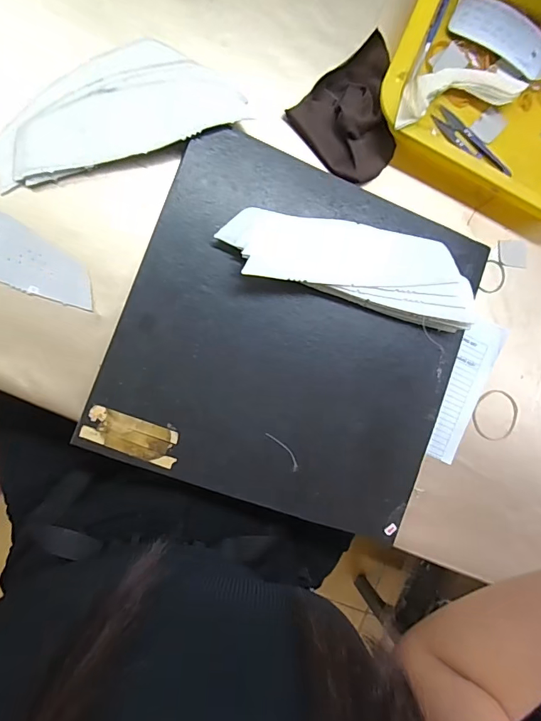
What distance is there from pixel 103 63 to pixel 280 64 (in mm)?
158

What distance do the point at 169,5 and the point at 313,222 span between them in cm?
23.7

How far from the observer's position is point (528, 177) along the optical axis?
456mm

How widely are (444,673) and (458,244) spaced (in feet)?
1.171

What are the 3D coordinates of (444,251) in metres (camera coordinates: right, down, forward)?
(0.150, -0.094, 0.379)

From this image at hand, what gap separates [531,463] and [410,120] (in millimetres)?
368

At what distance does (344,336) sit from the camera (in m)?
0.405

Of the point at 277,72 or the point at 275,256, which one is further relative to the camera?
the point at 277,72

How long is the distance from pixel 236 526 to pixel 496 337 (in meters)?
0.328

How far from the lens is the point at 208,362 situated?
1.266 feet

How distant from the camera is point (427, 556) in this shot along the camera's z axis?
1.471ft

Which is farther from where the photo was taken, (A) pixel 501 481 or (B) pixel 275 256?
(A) pixel 501 481

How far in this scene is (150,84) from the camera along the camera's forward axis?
0.380 meters

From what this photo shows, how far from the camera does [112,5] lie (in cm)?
38.3

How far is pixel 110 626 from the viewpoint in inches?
7.98

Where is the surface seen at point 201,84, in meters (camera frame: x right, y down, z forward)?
(-0.061, -0.245, 0.389)

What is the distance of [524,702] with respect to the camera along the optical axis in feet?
1.017

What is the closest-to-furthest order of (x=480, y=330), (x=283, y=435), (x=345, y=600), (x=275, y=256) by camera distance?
1. (x=275, y=256)
2. (x=283, y=435)
3. (x=480, y=330)
4. (x=345, y=600)

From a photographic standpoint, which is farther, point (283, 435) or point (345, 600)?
point (345, 600)

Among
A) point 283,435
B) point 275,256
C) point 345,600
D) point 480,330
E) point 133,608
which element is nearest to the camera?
point 133,608

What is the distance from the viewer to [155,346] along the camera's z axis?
1.242 feet

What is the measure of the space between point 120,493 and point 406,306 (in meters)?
0.340

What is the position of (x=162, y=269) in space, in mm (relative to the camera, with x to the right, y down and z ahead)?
(-94, -79, 378)
